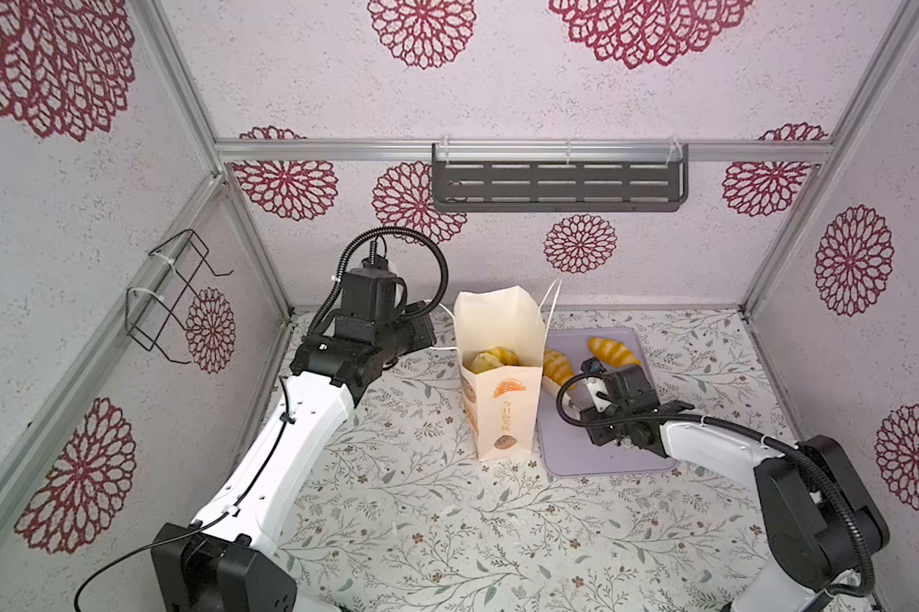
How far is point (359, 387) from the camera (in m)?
0.55
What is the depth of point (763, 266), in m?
1.18
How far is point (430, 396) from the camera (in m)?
1.07
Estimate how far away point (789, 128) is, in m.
0.94
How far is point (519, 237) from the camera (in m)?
1.13
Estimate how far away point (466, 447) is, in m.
0.99
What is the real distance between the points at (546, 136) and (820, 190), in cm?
57.0
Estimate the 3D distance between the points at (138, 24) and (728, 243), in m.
1.19
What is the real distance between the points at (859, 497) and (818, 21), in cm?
77.0
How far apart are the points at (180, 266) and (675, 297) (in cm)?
109.5
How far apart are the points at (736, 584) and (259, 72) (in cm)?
119.8
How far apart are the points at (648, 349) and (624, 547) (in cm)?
47.6
